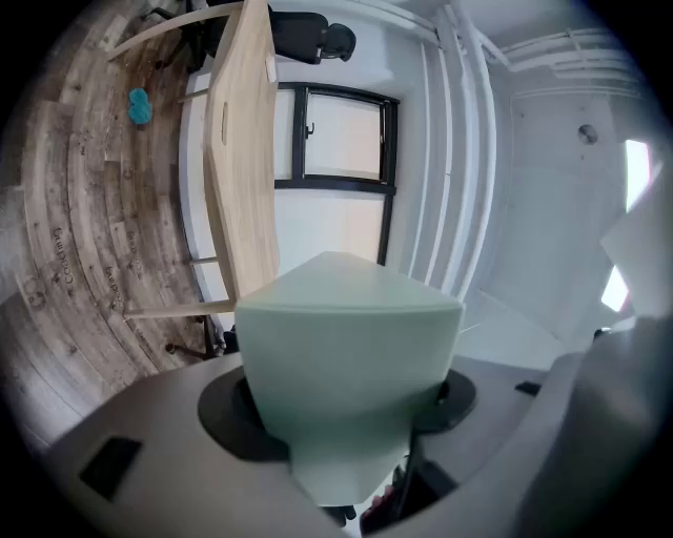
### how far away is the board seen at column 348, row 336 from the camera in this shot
The depth is 5.0 centimeters.

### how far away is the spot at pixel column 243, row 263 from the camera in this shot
The depth is 44.1 centimeters.

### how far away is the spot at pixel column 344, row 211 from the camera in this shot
The depth is 135.7 centimeters.

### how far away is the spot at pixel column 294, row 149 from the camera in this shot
The depth is 103.5 centimeters.

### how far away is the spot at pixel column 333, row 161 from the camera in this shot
The depth is 116.0 centimeters.

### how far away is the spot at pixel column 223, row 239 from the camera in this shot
The depth is 35.4 centimeters.

